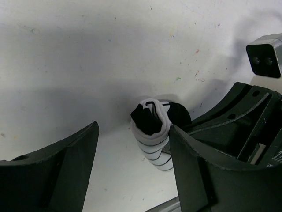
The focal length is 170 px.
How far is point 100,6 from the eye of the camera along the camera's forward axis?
127 millimetres

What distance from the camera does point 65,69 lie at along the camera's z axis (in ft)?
0.427

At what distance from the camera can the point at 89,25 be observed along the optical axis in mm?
127

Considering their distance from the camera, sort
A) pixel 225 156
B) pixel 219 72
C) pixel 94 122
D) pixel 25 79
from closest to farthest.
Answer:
pixel 225 156
pixel 25 79
pixel 94 122
pixel 219 72

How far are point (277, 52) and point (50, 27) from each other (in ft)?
0.692

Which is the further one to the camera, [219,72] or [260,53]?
[219,72]

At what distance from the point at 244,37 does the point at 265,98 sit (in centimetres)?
11.9

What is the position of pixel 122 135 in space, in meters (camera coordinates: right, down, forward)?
(-0.019, 0.031, 0.186)

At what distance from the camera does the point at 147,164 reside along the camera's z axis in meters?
0.230

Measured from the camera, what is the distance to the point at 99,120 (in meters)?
0.163

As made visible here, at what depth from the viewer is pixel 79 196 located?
106 millimetres

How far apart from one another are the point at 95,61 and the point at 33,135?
0.252 feet

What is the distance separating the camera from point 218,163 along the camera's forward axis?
0.068m

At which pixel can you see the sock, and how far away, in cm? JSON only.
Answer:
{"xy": [152, 134], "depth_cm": 16.0}

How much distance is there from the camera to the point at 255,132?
17.1 cm

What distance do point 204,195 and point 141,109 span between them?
4.12 inches

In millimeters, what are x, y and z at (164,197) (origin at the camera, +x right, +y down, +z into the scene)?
(40, 154, 290)

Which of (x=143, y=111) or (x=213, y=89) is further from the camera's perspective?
(x=213, y=89)
